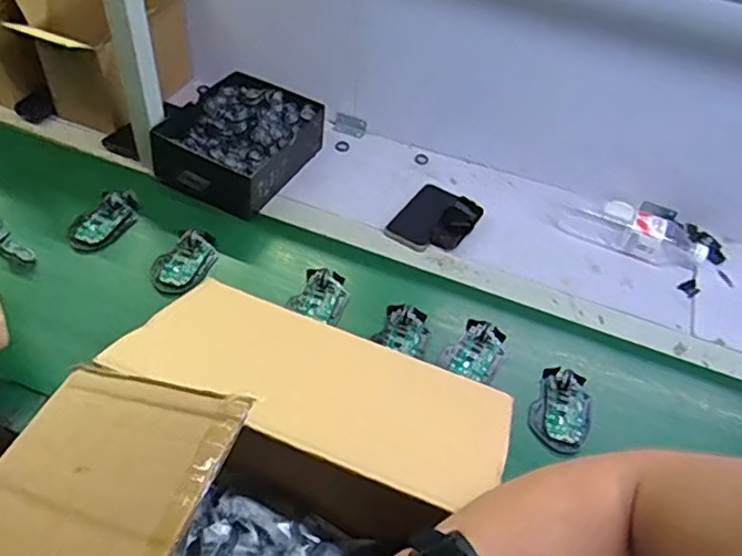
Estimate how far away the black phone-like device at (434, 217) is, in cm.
102.1
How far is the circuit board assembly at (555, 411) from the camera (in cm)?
80.5
